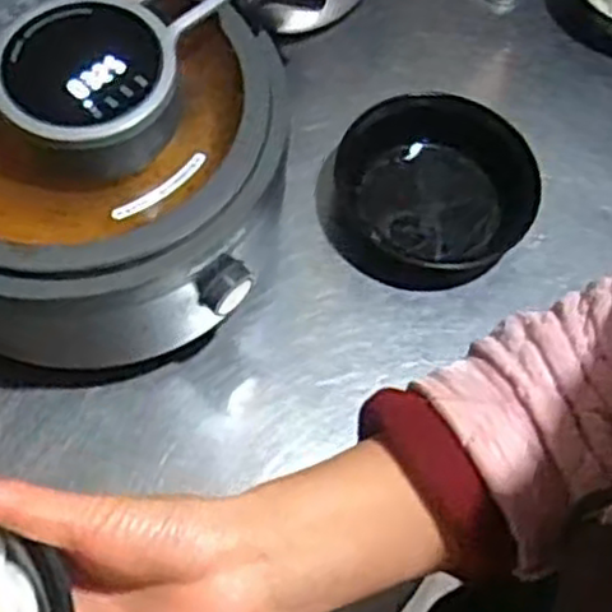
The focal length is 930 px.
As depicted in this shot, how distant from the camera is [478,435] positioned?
42.4 cm

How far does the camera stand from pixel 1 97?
56.8 cm

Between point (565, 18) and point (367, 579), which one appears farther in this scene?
point (565, 18)

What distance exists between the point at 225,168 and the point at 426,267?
220 mm

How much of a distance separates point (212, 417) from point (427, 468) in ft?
1.133

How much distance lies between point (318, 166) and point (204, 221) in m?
0.265

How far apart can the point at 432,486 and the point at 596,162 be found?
0.548m

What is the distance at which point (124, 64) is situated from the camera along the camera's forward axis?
0.584 metres

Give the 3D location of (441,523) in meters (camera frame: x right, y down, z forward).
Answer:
(0.060, 0.095, 0.424)

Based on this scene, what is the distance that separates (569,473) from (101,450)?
1.335ft

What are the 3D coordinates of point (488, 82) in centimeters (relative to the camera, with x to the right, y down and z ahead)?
(18.2, -22.3, 90.9)

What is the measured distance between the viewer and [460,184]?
31.82 inches

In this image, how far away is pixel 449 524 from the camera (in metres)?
0.423

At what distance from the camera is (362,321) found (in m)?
0.788

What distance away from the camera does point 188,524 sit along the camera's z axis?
0.402m

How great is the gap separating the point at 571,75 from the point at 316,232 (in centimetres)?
32.1

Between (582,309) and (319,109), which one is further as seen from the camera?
(319,109)

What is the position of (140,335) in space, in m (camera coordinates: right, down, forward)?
(-0.121, 0.021, 0.684)

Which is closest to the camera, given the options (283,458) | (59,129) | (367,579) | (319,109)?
(367,579)

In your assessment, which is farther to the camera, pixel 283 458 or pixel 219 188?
pixel 283 458

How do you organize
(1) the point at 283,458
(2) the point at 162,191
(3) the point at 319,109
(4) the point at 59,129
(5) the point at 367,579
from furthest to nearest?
1. (3) the point at 319,109
2. (1) the point at 283,458
3. (2) the point at 162,191
4. (4) the point at 59,129
5. (5) the point at 367,579

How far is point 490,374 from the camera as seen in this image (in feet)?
1.444

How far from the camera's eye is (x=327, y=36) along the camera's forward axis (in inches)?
36.06
